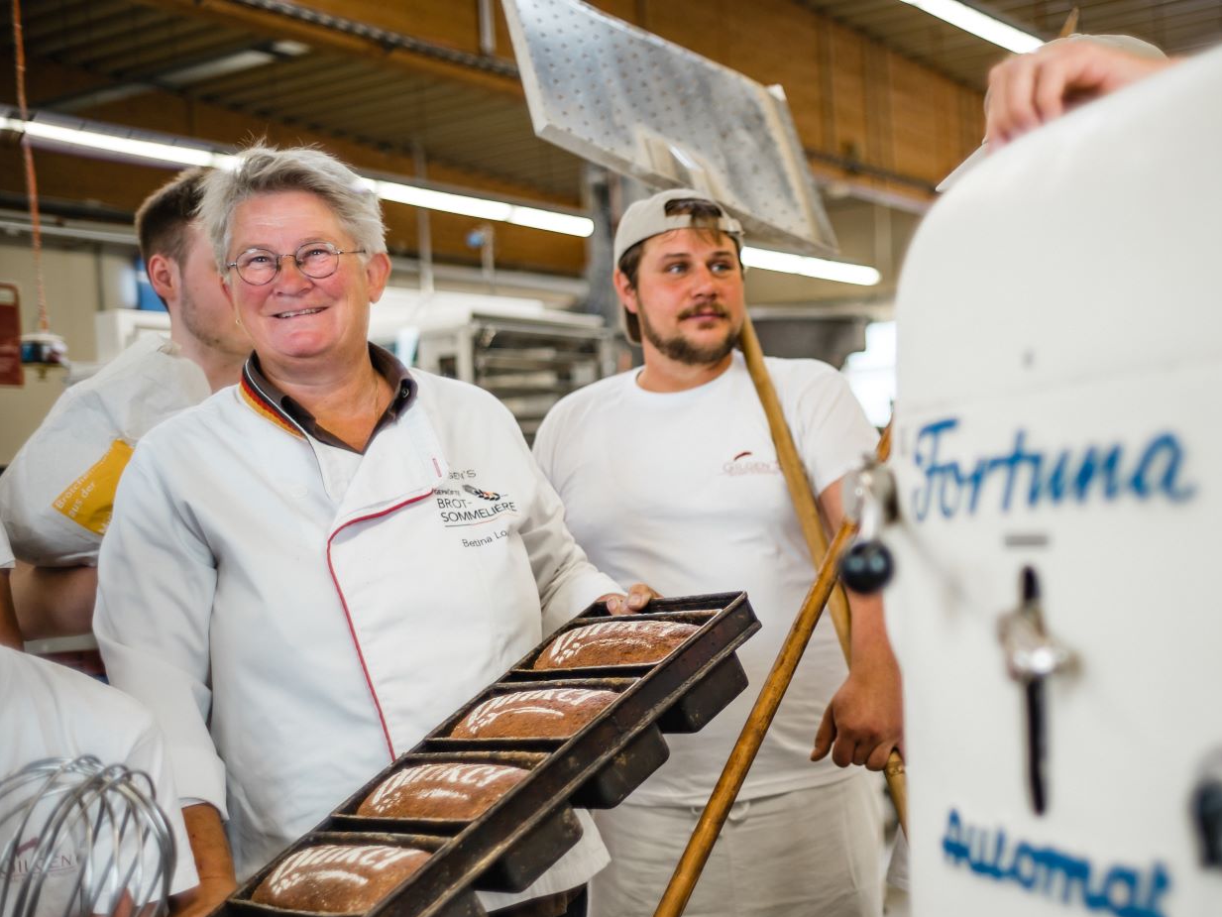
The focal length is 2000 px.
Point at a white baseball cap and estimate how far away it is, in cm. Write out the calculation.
Position in the image: (664, 220)
Endpoints: (618, 227), (724, 208)
Size in the image = sqrt((724 - 618)^2 + (227 - 208)^2) = 108 px
Physical size ≈ 16.5 cm
Depth = focal length * physical size / size in the image = 2000 * 16.5 / 108 = 305.6 cm
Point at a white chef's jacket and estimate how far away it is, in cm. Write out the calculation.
Position in the image: (326, 598)
Endpoints: (115, 675), (558, 515)
Size in the image = sqrt((558 - 115)^2 + (675 - 515)^2) = 471 px
Physical size ≈ 52.0 cm
Depth = focal length * physical size / size in the image = 2000 * 52.0 / 471 = 220.8 cm
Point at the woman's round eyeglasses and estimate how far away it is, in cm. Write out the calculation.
Position in the image: (275, 262)
Endpoints: (225, 269), (366, 253)
Size in the image = sqrt((366 - 225)^2 + (269 - 253)^2) = 142 px
Physical size ≈ 15.9 cm
Depth = focal length * physical size / size in the image = 2000 * 15.9 / 142 = 223.9 cm
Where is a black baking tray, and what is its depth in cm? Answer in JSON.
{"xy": [510, 820], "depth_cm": 194.4}
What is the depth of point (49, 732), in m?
1.924
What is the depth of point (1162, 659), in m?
1.383
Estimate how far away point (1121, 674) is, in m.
1.406
